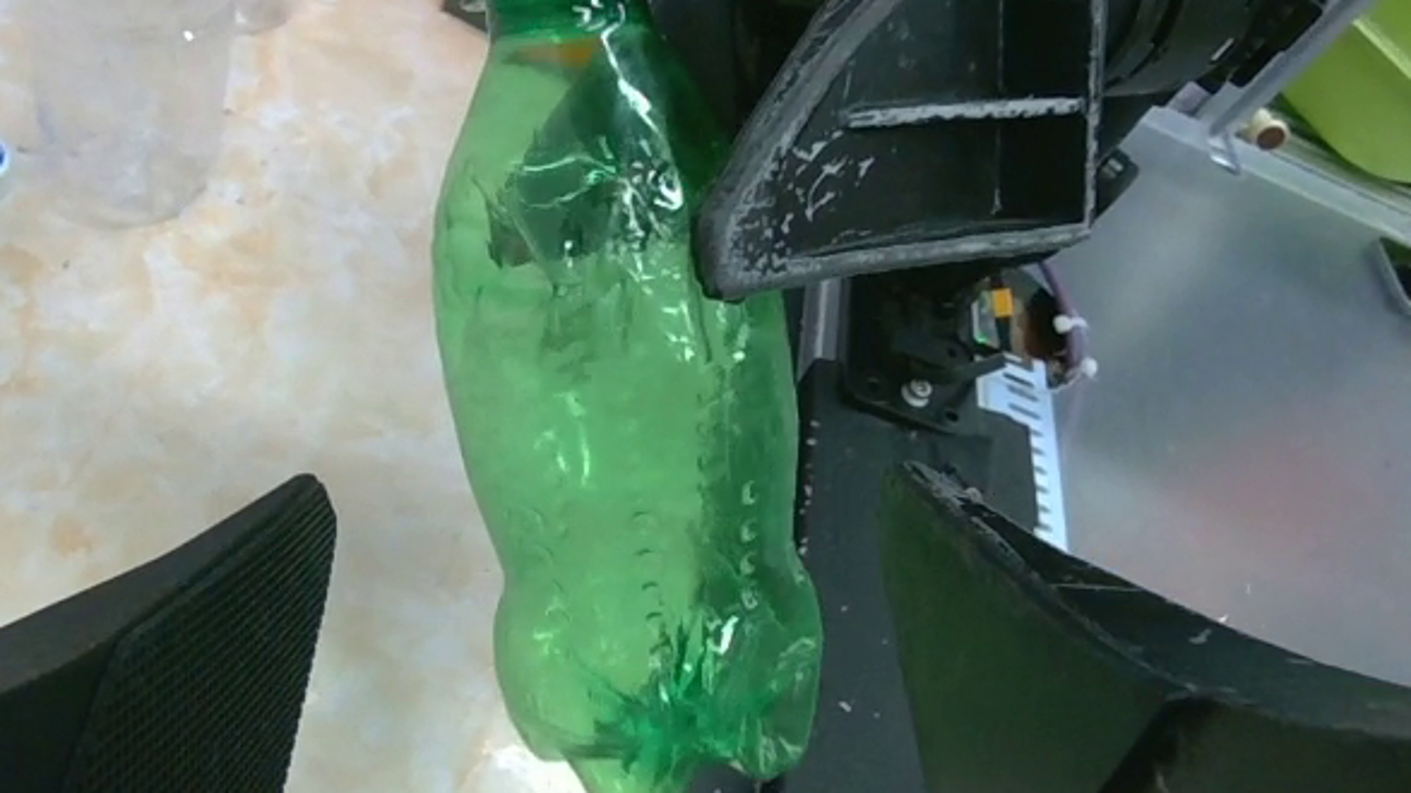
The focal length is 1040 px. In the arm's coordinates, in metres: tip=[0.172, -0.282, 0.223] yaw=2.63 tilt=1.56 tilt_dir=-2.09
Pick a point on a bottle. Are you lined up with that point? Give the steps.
Bottle: pixel (616, 378)
Going straight down, the gripper lands at: (567, 562)
Offset right in the image ≈ 0.000 m
Offset up in the image ≈ 0.017 m
Image right, in the arm's axes = (cos(yaw), sin(yaw)) = (cos(2.63), sin(2.63)) = (-0.872, 0.490)
Image up, in the arm's axes = (-sin(yaw), cos(yaw)) = (-0.490, -0.872)
Move = offset right × image right + offset up × image up = 0.000 × (-0.872, 0.490) + 0.017 × (-0.490, -0.872) = (-0.008, -0.015) m
Target = tip + move = (0.172, -0.282) + (-0.008, -0.015) = (0.164, -0.297) m
Distance to move = √((-0.008)² + (-0.015)²) = 0.017 m
Lined up (within 0.02 m)? 0.017 < 0.02, so yes
